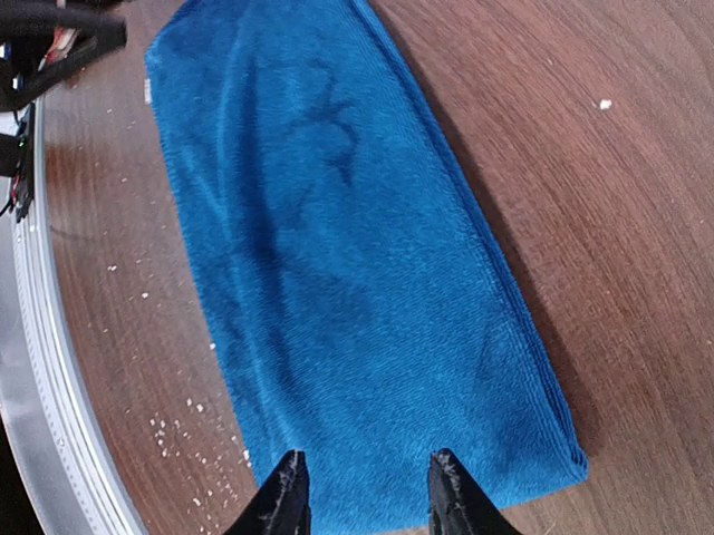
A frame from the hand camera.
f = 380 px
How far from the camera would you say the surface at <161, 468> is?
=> 0.216 m.
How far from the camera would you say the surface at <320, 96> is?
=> 0.154 m.
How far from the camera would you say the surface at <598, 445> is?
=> 0.109 m.
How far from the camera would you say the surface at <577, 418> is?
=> 0.114 m.
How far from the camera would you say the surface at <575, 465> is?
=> 0.103 m.
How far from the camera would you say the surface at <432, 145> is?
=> 0.132 m.
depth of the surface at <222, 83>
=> 0.179 m.
